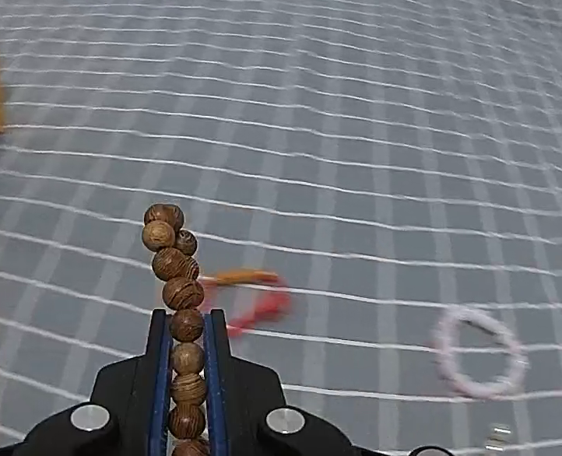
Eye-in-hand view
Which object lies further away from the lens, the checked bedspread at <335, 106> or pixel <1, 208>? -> The checked bedspread at <335, 106>.
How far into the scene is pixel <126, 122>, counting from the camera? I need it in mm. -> 438 mm.
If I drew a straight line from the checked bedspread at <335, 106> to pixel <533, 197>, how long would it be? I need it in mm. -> 223 mm.
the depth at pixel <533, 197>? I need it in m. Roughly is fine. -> 0.43 m.
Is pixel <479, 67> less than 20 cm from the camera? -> Nope.
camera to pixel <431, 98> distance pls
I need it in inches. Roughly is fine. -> 20 in.
